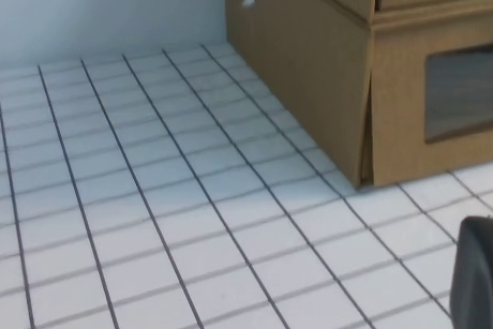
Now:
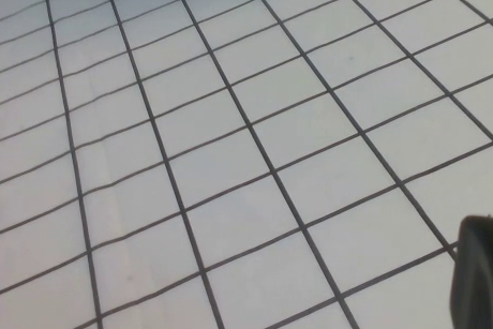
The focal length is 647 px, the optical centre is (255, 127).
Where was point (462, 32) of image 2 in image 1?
[315, 287]
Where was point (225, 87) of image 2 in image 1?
[107, 307]
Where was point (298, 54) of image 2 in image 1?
[178, 283]
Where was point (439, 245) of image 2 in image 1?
out of view
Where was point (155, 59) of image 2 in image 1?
[46, 266]
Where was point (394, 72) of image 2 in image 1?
[257, 316]
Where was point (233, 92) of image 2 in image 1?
[113, 314]
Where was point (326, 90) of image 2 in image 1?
[197, 324]
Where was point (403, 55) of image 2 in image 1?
[266, 300]
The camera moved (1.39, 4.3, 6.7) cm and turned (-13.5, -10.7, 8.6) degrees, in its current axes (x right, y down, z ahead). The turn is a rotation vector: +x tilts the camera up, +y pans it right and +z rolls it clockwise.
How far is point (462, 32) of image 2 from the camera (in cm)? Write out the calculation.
Match in image 1: (315, 287)
Lens distortion: small
Corrected for the turn = (315, 287) rotated by (13.5, 10.7, -8.6) degrees = (449, 115)
Disparity in y = 115 - 32 = 83 px
Pixels from centre = 115 - 127 = -12 px
Depth = (focal length · move down - pixels from centre · move ahead) / disparity = (647 · 4.3 - (-12) · 6.7) / 83 = (2782.1 - (-80.4)) / 83 = 2862.5 / 83 = 34.5 cm
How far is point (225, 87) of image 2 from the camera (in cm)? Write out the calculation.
Match in image 1: (107, 307)
Lens distortion: small
Corrected for the turn = (107, 307) rotated by (13.5, 10.7, -8.6) degrees = (249, 158)
Disparity in y = 158 - 87 = 71 px
Pixels from centre = 158 - 127 = 31 px
Depth = (focal length · move down - pixels from centre · move ahead) / disparity = (647 · 4.3 - 31 · 6.7) / 71 = (2782.1 - 207.7) / 71 = 2574.4 / 71 = 36.3 cm
